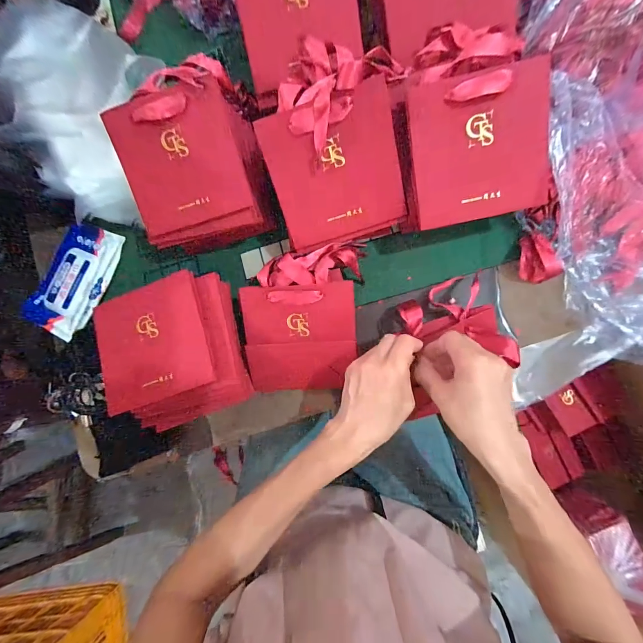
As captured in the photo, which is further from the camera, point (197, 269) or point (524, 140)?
point (197, 269)

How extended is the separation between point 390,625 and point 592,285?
1.363 feet

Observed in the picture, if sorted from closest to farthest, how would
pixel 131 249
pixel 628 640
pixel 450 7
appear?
pixel 628 640, pixel 450 7, pixel 131 249

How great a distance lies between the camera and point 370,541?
31.7 centimetres

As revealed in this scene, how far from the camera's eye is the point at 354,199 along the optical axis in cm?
35.8

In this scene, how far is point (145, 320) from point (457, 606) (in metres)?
0.462

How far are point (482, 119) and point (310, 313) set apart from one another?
0.901 ft

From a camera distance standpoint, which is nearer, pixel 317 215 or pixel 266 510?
pixel 266 510

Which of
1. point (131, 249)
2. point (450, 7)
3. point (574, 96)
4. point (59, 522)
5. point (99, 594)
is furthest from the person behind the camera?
point (99, 594)

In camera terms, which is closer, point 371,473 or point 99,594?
point 371,473

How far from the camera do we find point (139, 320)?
0.366 meters

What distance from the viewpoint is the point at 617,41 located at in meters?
0.302

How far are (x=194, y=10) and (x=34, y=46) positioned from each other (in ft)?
0.761

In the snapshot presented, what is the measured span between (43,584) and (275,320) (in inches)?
44.17

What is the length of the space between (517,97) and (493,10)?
0.127 metres

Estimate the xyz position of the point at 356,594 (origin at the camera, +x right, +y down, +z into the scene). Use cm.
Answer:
(2.9, 22.9, 25.6)

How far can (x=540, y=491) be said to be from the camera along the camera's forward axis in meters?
0.275

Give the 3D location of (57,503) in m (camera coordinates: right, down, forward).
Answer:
(-0.673, 0.464, 0.781)

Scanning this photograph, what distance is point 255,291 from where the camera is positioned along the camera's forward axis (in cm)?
36.9

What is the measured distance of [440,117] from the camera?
1.041ft

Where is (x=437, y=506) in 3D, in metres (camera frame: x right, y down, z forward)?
(0.159, 0.253, 0.419)

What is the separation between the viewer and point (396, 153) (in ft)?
1.092

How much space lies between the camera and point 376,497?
1.395 ft
